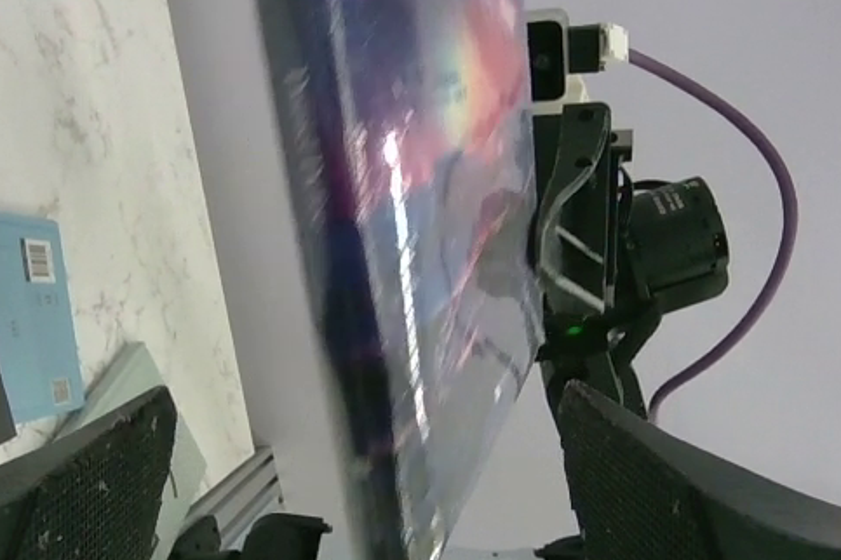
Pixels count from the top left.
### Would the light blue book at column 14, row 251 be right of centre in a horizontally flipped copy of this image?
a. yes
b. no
a

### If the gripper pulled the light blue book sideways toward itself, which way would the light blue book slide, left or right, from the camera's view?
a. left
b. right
b

